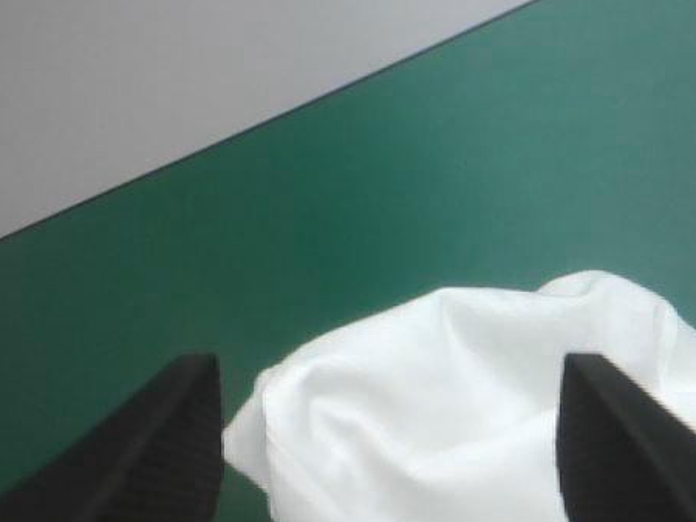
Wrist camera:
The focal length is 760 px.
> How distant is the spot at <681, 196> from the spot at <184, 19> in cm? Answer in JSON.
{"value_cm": 32.7}
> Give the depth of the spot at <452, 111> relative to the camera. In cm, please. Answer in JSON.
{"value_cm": 39.2}
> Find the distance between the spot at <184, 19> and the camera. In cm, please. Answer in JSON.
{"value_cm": 49.4}
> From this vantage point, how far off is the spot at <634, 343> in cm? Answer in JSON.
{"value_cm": 29.1}
